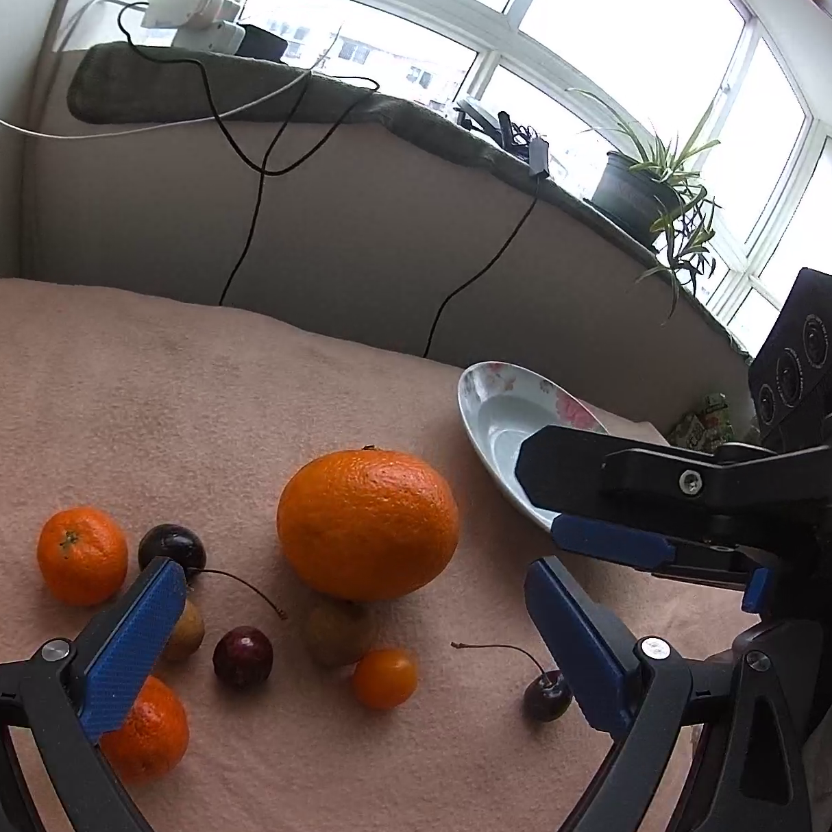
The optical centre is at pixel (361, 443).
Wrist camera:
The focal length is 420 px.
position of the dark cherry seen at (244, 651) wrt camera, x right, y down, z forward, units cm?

[-3.8, 7.3, 12.8]

